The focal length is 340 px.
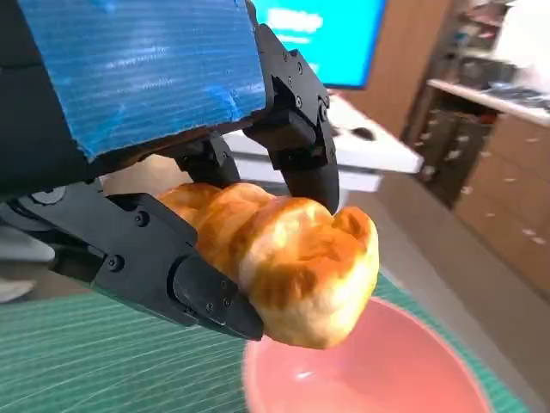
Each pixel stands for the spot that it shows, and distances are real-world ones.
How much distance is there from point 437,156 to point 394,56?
0.889 metres

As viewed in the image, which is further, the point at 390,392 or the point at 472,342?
the point at 472,342

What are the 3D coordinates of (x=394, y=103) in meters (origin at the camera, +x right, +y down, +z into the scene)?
(1.045, -0.912, 2.920)

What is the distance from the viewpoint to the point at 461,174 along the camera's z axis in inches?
97.58

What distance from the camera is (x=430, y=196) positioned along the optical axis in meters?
2.770

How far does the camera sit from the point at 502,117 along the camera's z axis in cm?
214.3

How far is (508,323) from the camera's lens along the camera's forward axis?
1.600 metres

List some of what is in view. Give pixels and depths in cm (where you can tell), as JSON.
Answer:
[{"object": "roll", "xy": [284, 259]}, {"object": "pink bowl", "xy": [369, 371], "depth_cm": 33.8}]

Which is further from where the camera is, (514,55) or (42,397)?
(514,55)

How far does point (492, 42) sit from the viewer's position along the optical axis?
98.71 inches

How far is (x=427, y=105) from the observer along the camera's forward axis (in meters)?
2.880

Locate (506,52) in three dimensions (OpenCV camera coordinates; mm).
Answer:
(1647, -1101, 2361)

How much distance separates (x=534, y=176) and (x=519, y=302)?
28.53 inches

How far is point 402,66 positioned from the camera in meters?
2.781

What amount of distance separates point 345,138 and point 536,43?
2.042 m

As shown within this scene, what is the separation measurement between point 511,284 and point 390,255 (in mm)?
701

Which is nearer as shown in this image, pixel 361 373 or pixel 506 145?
pixel 361 373

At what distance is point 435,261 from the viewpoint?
1.974 meters
